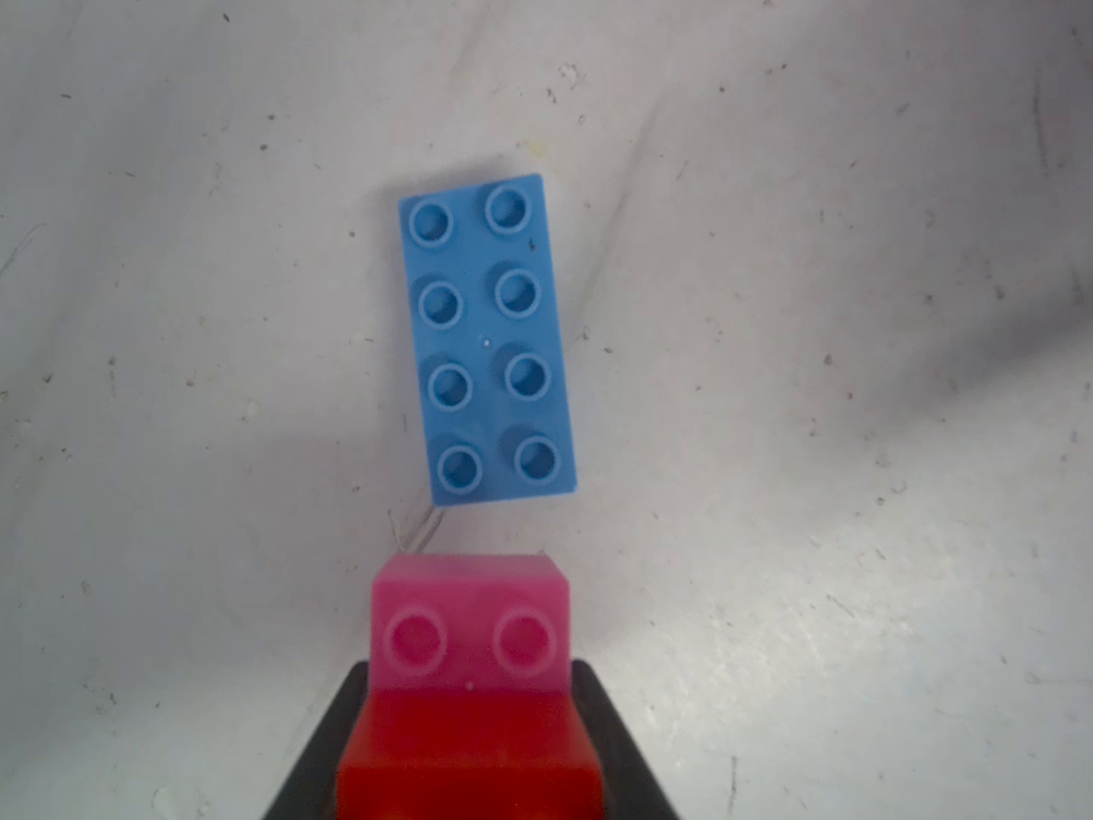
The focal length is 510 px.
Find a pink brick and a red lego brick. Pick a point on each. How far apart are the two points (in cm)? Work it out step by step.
Pink brick: pixel (468, 619), depth ≈ 7.7 cm
Red lego brick: pixel (468, 774), depth ≈ 6.0 cm
Offset in the image plane ≈ 1.0 cm
Depth offset = 7.7 − 6.0 = 1.7 cm
Distance = √(offset in the image plane² + depth offset²) = √(1.0² + 1.7²) = 2.0 cm
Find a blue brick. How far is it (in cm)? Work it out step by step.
Pixel: (473, 234)
Opposite edges: (414, 349), (560, 332)
Apparent size = √((560 − 414)² + (349 − 332)²) = 147 px
Physical size ≈ 3.1 cm
Depth = focal length × physical size / apparent size = 510 × 3.1 / 147 = 10.8 cm
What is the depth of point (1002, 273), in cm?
11.3
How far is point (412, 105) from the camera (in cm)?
12.9
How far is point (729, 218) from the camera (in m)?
0.120
